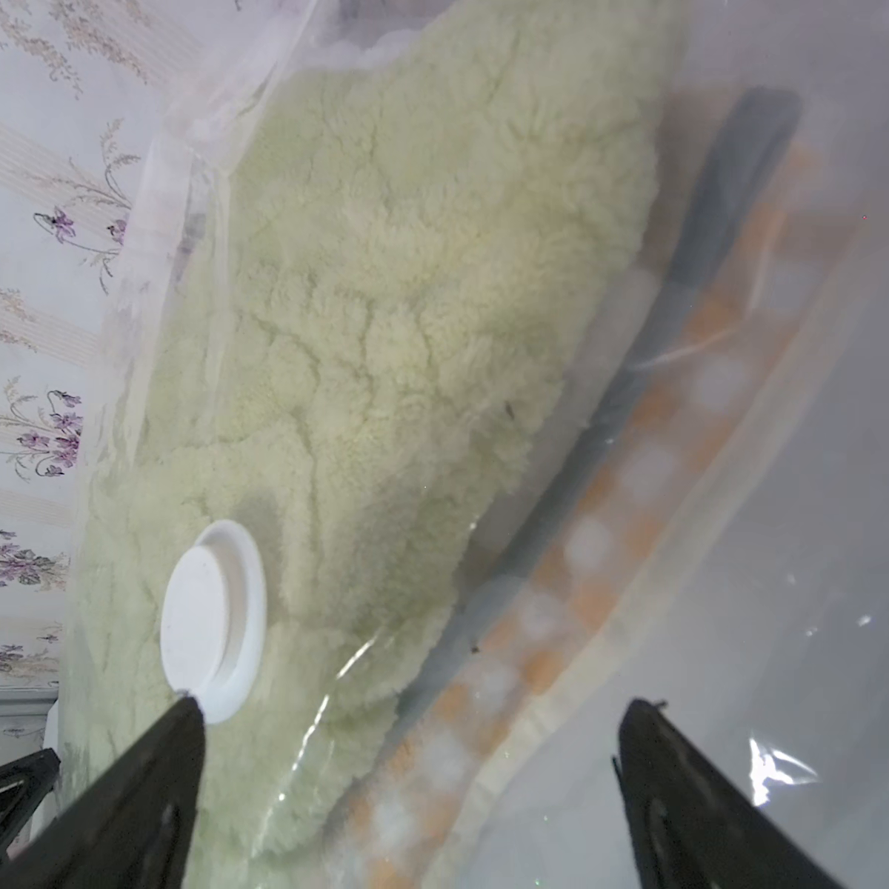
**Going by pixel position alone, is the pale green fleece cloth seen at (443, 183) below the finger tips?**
No.

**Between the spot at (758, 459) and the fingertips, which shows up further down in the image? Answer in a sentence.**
In the image, the fingertips appear further down.

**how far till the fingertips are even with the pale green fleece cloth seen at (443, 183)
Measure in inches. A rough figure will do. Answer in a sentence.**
The approach depth from the fingertips to the pale green fleece cloth seen at (443, 183) is about 3 in.

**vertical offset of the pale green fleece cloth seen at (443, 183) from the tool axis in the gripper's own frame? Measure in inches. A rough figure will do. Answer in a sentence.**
The up/down offset of the pale green fleece cloth seen at (443, 183) from the tool axis, in the tool frame, is 3 in up.

